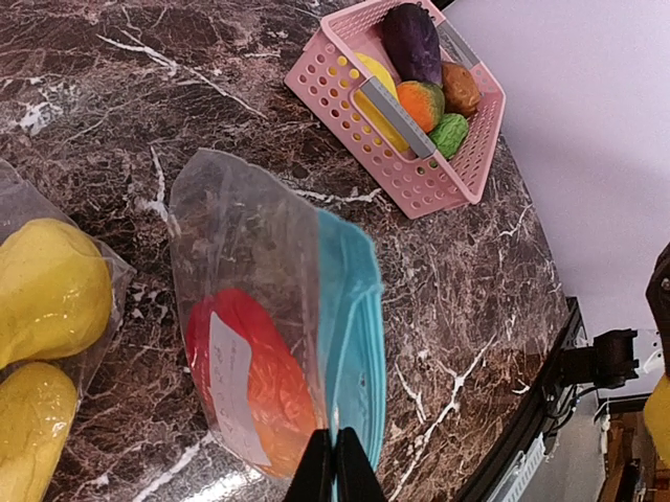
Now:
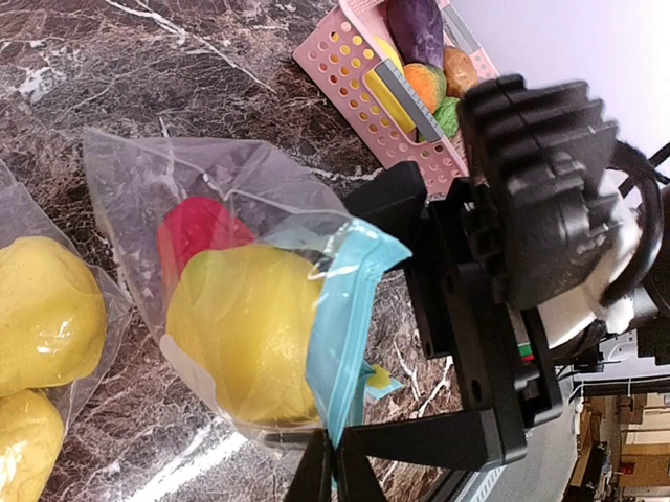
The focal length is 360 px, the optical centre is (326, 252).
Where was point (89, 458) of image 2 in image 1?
[79, 470]
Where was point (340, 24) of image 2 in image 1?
[325, 46]
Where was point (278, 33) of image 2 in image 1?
[270, 60]
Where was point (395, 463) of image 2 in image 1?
[399, 488]
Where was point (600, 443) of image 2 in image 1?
[633, 461]
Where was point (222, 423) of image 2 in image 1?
[211, 442]
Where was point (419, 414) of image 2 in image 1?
[425, 438]
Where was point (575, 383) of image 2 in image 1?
[600, 400]
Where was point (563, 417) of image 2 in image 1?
[588, 435]
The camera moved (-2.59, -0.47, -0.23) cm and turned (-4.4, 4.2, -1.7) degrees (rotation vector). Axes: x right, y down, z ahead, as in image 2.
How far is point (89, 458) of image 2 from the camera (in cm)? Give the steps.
Match in image 1: (79, 470)
Lens distortion: too large to triangulate
Estimated depth ≈ 15.0 cm
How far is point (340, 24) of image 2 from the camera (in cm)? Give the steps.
Match in image 1: (325, 46)
Lens distortion: too large to triangulate
Estimated depth ≈ 24.8 cm
